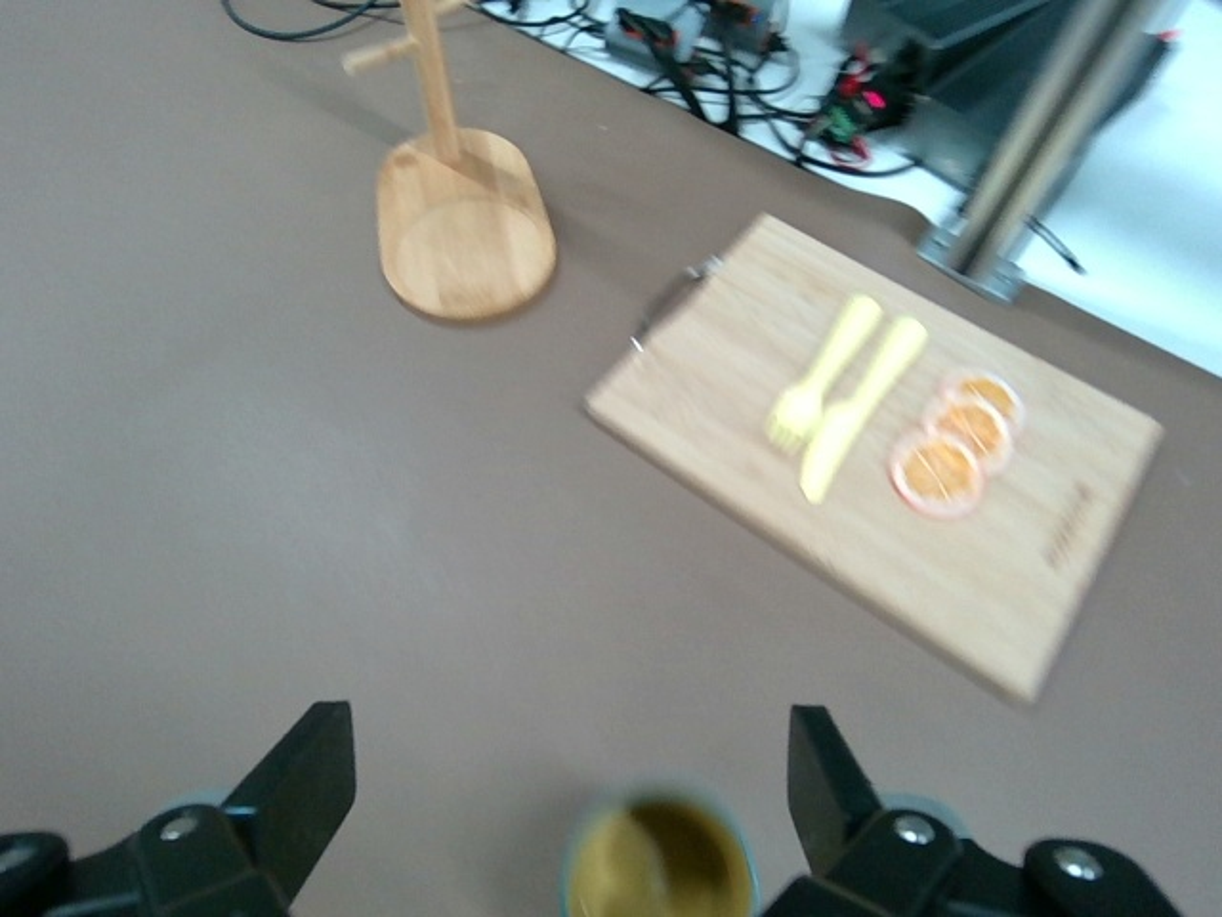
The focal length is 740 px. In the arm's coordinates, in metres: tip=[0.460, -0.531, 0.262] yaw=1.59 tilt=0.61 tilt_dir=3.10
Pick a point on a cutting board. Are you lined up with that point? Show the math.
Cutting board: pixel (993, 575)
Where the gripper would land if lowered vertically: (585, 832)
Error right in the picture ≈ 0.254 m
Error up in the picture ≈ 0.138 m
Picture right, in the arm's axes = (cos(yaw), sin(yaw)) = (cos(1.59), sin(1.59)) = (-0.019, 1.000)
Picture up, in the arm's axes = (-sin(yaw), cos(yaw)) = (-1.000, -0.019)
Move = error right × picture right + error up × picture up = 0.254 × (-0.019, 1.000) + 0.138 × (-1.000, -0.019) = (-0.143, 0.251) m
Goal = tip + move = (0.460, -0.531) + (-0.143, 0.251) = (0.317, -0.280) m
Length of the move = √((-0.143)² + 0.251²) = 0.289 m
Lined up (within 0.02 m)? 0.289 ≥ 0.02, so no
